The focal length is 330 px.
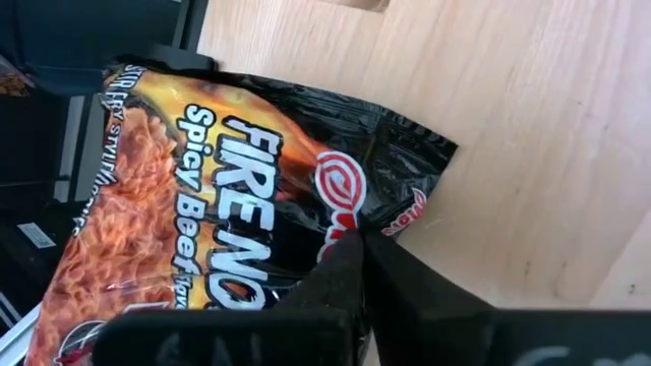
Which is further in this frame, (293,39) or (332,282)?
(293,39)

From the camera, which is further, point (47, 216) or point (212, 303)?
point (47, 216)

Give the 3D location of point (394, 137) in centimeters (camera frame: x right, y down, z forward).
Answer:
(2.2, -1.6, 10.9)

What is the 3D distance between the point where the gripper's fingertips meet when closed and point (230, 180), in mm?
48

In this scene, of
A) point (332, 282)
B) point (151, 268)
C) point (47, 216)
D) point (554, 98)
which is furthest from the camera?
point (47, 216)

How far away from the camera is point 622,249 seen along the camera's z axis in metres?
0.089

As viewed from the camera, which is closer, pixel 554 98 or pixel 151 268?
pixel 554 98

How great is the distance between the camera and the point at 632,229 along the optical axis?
0.088m

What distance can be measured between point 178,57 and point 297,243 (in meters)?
0.111

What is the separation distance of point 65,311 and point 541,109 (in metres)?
0.183

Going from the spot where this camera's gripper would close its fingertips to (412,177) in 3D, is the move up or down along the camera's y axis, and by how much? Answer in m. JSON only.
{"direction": "up", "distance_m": 0.021}

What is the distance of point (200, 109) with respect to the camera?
0.370ft

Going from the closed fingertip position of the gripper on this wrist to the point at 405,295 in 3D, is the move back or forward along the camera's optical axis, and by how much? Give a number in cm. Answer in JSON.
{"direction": "back", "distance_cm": 4.5}

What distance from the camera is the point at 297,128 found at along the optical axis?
0.354ft

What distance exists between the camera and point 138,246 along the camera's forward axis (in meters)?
0.119

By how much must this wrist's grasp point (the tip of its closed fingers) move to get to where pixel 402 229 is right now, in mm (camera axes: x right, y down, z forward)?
(15, -4, 2)

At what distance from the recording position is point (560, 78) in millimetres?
94

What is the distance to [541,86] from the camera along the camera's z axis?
9.6 centimetres

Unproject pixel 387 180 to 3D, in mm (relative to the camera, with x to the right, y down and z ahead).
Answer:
(19, -2, 107)

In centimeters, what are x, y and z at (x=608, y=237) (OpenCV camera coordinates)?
(7.8, 1.4, 9.1)

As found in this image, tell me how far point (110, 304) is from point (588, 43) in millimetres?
177

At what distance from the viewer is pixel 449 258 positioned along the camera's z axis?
0.111m

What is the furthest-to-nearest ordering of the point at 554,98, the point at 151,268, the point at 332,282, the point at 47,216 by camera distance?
the point at 47,216
the point at 151,268
the point at 554,98
the point at 332,282

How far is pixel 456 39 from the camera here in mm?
107

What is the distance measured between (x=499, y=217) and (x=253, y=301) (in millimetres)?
84

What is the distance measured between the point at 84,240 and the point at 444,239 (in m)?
0.136
